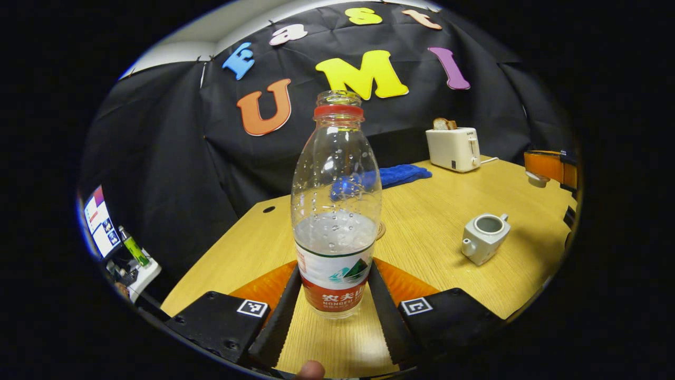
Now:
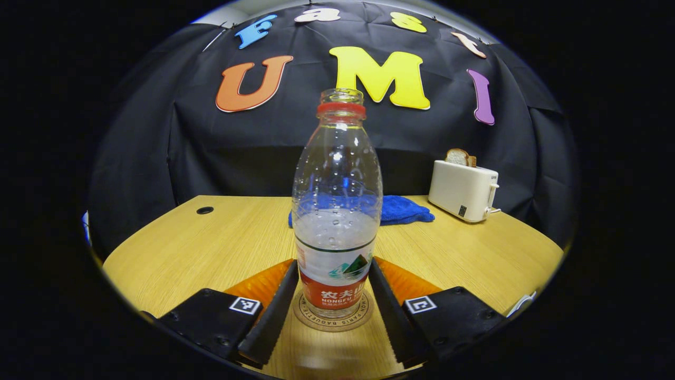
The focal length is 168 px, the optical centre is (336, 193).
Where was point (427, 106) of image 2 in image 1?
[406, 91]
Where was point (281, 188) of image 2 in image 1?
hidden
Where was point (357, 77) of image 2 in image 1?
[345, 84]
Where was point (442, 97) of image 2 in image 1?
[416, 79]
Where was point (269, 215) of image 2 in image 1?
hidden
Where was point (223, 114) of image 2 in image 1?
[257, 137]
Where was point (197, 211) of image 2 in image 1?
[263, 211]
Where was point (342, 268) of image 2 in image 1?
moved
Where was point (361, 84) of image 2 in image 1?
[350, 88]
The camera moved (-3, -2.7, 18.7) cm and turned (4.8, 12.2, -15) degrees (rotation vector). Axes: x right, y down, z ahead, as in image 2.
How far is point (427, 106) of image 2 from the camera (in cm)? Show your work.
In image 1: (406, 91)
Lens distortion: too large to triangulate
Estimated depth ≈ 46.2 cm
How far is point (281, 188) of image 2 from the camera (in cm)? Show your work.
In image 1: hidden, so can't triangulate
Estimated depth ≈ 51.9 cm
